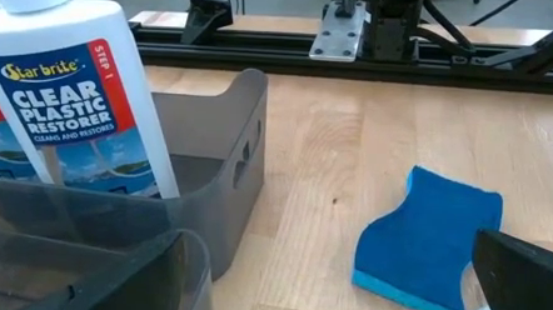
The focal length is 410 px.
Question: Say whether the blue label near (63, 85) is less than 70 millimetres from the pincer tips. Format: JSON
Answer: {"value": false}

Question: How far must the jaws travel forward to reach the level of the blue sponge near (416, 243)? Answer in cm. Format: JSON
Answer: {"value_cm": 12.0}

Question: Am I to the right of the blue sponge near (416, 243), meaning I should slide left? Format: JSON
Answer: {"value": false}

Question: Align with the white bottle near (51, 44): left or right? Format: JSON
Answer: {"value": "left"}

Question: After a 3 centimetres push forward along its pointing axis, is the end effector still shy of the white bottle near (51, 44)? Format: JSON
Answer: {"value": true}

